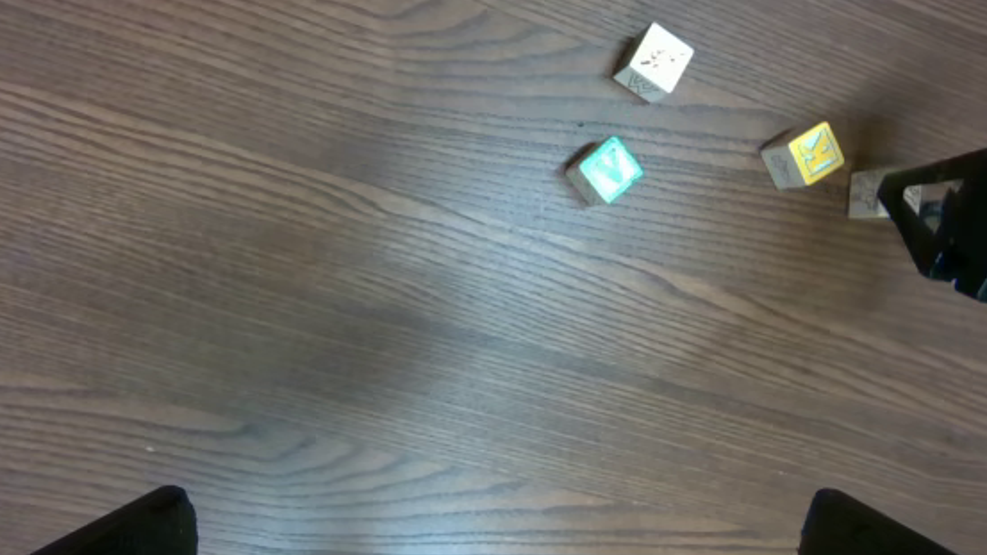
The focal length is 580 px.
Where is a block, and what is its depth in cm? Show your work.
Position in the image: (655, 61)
Edges: (631, 48), (677, 79)
Apparent size = sqrt((677 - 631)**2 + (79 - 48)**2) = 55 px
Real size ~ 3.3 cm
Depth = focal length * real size / apparent size = 580 * 3.3 / 55 = 34.8 cm
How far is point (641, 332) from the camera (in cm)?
39.0
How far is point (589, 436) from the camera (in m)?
0.40
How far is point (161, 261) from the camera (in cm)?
34.1
